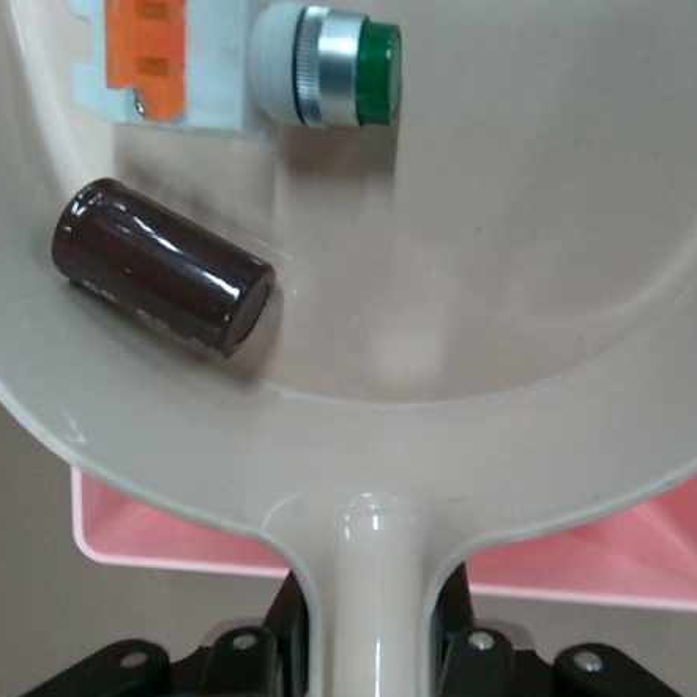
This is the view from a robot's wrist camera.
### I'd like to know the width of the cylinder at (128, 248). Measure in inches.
1.2 in

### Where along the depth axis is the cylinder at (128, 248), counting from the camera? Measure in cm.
It's about 16.1 cm away.

